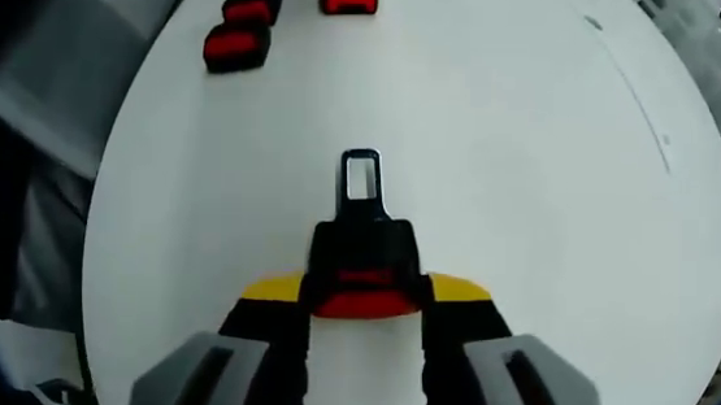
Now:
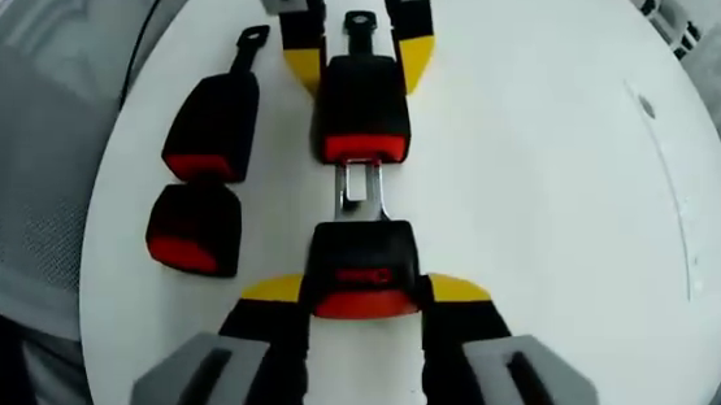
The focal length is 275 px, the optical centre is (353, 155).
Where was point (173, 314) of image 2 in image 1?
[207, 107]
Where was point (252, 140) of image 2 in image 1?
[280, 10]
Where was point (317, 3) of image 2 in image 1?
out of view
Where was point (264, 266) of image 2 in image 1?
[285, 63]
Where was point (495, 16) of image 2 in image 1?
out of view
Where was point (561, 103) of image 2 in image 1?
[500, 2]
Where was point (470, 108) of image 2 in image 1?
out of view
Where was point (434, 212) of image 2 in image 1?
[400, 35]
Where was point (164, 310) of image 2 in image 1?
[199, 107]
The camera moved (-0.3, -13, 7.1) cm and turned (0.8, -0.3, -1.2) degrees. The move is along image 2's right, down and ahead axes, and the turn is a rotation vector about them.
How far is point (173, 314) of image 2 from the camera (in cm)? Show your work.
Same point in image 1: (207, 107)
Lens distortion: too large to triangulate
Estimated depth ≈ 11.6 cm
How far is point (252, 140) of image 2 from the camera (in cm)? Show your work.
Same point in image 1: (280, 10)
Lens distortion: too large to triangulate
Estimated depth ≈ 16.8 cm
